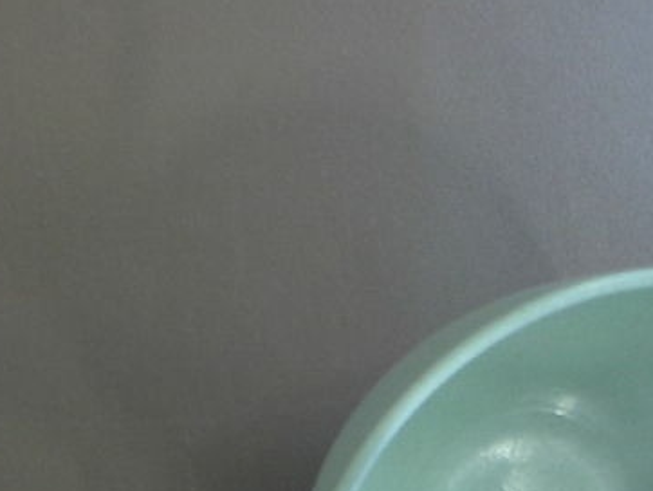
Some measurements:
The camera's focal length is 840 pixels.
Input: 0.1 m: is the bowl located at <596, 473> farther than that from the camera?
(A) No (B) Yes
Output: (B) Yes
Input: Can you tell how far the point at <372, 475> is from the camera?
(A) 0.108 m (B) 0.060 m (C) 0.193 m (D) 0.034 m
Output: (C) 0.193 m
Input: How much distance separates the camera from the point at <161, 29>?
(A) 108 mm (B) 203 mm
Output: (B) 203 mm
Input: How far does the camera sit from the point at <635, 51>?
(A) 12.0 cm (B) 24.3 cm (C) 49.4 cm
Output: (B) 24.3 cm
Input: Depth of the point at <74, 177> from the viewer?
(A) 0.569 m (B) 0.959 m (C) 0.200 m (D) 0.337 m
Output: (C) 0.200 m
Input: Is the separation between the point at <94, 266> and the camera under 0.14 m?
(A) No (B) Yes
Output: (A) No
